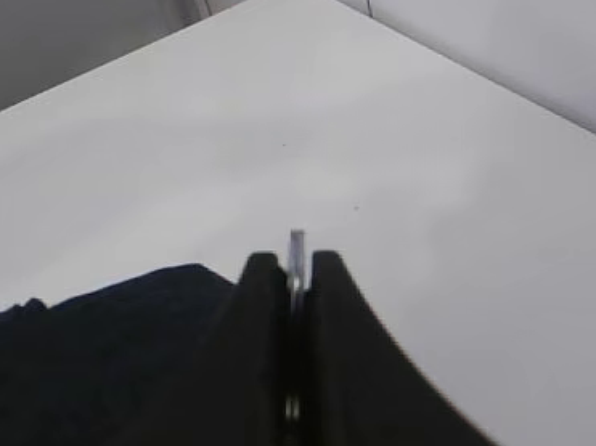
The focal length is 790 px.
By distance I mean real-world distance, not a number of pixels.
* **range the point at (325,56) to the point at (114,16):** 23.8 inches
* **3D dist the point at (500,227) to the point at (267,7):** 15.2 inches
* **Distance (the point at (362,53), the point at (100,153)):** 8.8 inches
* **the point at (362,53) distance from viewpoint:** 24.8 inches
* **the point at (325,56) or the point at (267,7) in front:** the point at (325,56)
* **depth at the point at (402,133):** 21.1 inches
